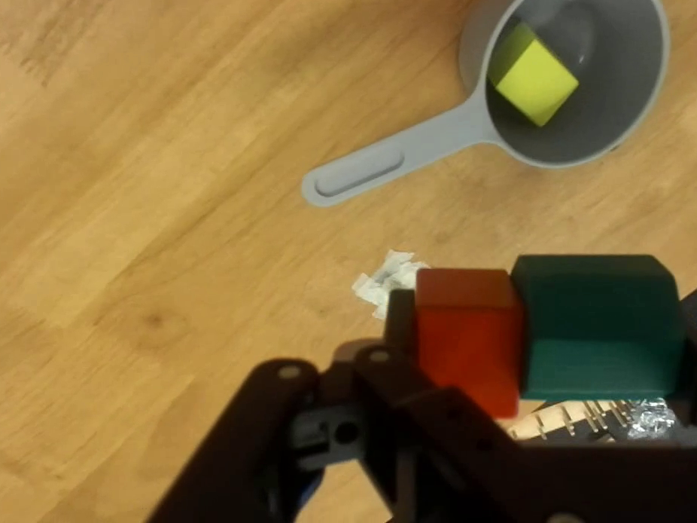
**Which arrow key, right or left, moves a cursor on this image from the orange-red block at (467, 299) toward the green block at (601, 299)?**
right

**For an observer opposite the camera and looking at it, does the green block at (601, 299) appear to the right of the orange-red block at (467, 299)?**
no

**If you read the image row by row starting at the top edge, which of the green block at (601, 299) or the yellow cube at (531, 77) comes up first?**
the yellow cube

**If the true camera distance of the orange-red block at (467, 299) were mistakenly recorded as the distance of the yellow cube at (531, 77), would the recorded value for the yellow cube at (531, 77) be too high or too low?**
too low

